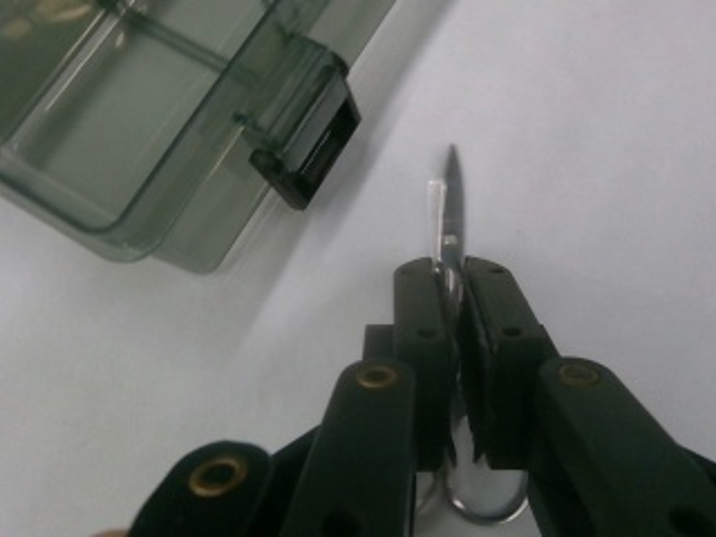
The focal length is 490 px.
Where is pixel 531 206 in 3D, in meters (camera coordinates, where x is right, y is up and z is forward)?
(0.043, 0.015, 0.118)

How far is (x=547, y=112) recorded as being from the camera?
12.2cm

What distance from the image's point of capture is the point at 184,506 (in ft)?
0.175

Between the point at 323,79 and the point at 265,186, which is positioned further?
the point at 265,186

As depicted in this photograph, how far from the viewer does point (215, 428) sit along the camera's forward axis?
0.114 metres

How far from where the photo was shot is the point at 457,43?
0.418ft

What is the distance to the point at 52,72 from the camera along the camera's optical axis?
13.0cm

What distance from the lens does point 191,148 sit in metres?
0.084

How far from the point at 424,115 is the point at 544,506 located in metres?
0.094

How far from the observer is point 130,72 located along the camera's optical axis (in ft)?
0.427

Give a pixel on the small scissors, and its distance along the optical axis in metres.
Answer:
(448,220), 0.117 metres

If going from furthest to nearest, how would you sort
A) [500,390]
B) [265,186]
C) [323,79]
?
[265,186], [323,79], [500,390]

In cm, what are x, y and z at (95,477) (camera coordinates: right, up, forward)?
(-5.9, -4.7, 11.4)

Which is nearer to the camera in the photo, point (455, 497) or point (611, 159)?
point (455, 497)

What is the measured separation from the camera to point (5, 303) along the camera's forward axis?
0.123 metres

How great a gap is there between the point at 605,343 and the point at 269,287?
0.267 feet

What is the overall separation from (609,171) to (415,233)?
0.053m

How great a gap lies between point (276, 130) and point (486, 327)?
5.2 cm
